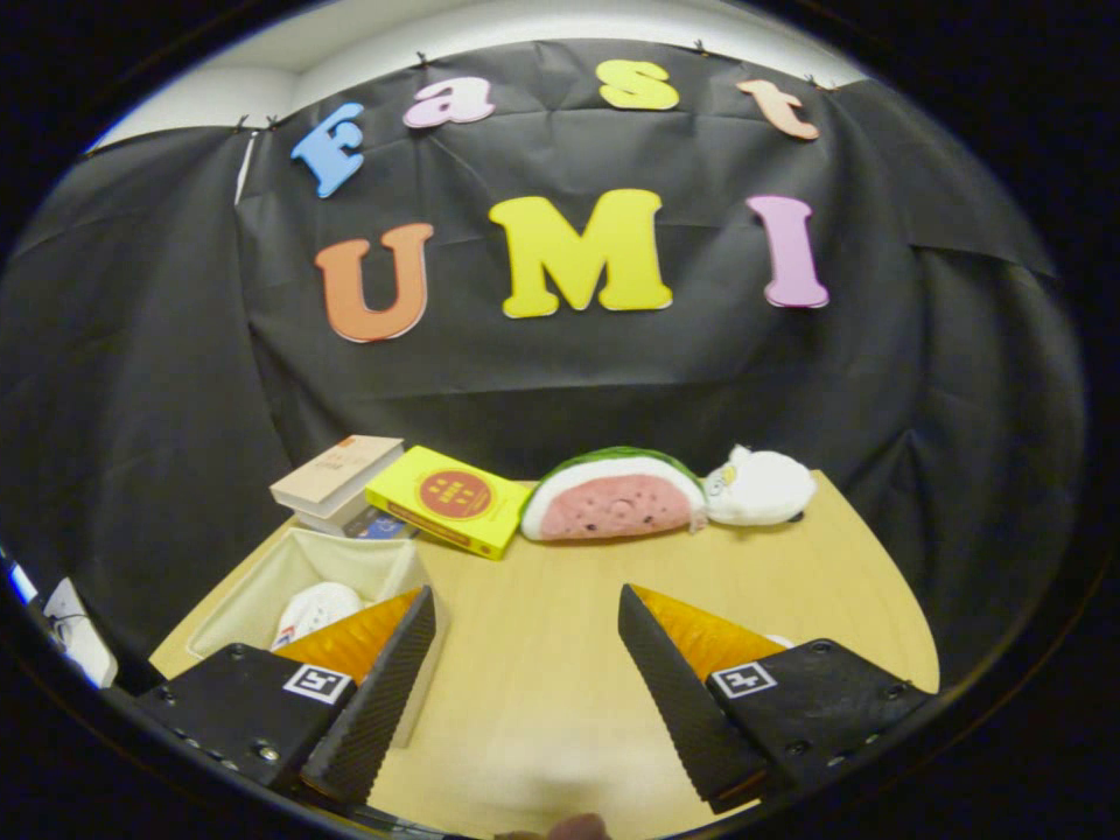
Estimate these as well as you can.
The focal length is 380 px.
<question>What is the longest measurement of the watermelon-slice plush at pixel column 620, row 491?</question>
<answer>Roughly 27.5 cm</answer>
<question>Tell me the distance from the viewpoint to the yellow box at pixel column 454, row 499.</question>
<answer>Roughly 60.9 cm</answer>
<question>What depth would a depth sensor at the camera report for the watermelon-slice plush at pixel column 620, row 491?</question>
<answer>Roughly 54.7 cm</answer>
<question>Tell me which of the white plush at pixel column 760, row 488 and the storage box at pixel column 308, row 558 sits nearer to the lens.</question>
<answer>The storage box</answer>
